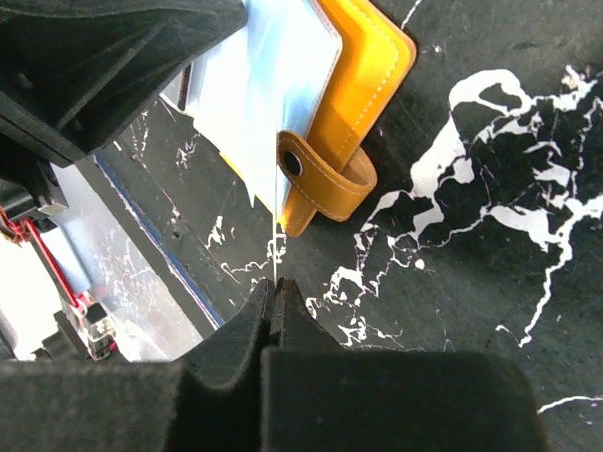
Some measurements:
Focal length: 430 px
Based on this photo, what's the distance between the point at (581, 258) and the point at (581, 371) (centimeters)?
They're about 4.1cm apart.

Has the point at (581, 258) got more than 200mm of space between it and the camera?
no

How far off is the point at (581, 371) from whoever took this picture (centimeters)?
Maybe 13.5cm.

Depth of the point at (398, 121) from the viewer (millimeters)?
Somewhere near 141mm.

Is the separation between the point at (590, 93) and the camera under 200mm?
yes

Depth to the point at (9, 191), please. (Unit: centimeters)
Roughly 13.4cm.

